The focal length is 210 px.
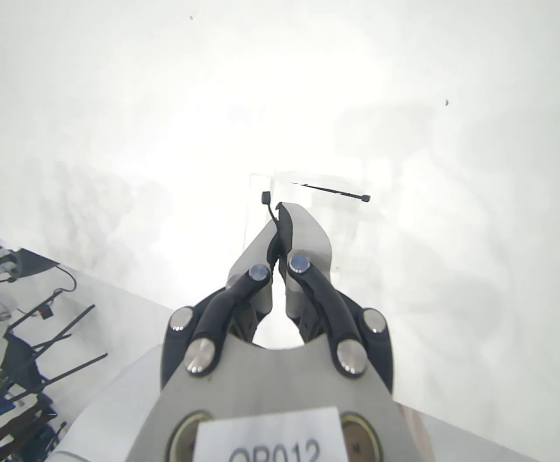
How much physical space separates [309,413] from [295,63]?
22.2 cm

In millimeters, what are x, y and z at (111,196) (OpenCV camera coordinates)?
(-253, -36, 286)

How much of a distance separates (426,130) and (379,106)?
39 mm

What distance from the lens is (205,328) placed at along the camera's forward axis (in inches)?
2.50

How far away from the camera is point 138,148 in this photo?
24.9 cm

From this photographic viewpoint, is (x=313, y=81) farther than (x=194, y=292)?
No

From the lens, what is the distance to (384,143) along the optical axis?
160 millimetres

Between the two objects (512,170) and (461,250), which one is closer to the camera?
(512,170)

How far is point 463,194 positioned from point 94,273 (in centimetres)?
52.6

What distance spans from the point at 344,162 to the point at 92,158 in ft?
1.143

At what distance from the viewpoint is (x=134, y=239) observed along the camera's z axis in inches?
11.42

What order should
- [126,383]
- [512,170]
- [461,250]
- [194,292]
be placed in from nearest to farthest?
1. [512,170]
2. [461,250]
3. [194,292]
4. [126,383]

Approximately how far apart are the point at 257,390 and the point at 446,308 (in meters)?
0.190

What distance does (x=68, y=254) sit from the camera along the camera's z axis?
361 millimetres

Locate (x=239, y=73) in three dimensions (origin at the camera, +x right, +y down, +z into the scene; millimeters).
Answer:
(-41, -140, 187)

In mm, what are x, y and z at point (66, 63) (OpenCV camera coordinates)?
(-285, -205, 252)

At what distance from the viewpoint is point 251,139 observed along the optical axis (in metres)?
0.197

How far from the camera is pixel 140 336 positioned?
5.542 ft

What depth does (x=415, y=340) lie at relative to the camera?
0.188 m

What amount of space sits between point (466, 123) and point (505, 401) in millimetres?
247

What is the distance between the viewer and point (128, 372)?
405 millimetres

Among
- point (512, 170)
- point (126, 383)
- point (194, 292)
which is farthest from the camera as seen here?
point (126, 383)

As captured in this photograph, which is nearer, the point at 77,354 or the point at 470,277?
the point at 470,277
